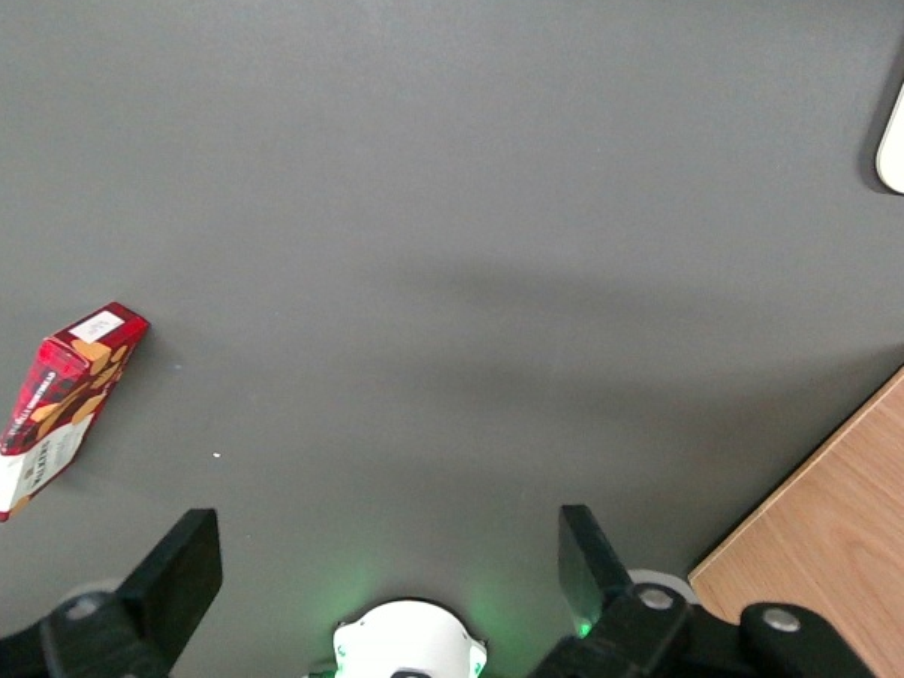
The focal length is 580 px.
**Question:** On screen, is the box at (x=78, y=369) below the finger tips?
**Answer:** No.

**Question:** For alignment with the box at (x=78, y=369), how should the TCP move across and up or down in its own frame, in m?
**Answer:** The sideways and vertical offset from the gripper's axis to the box at (x=78, y=369) is 0.282 m left and 0.039 m down.

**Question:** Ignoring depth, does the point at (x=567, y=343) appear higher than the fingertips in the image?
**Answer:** Yes.

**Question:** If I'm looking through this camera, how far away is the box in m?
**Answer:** Seen from the camera, the box lies at a depth of 0.491 m.

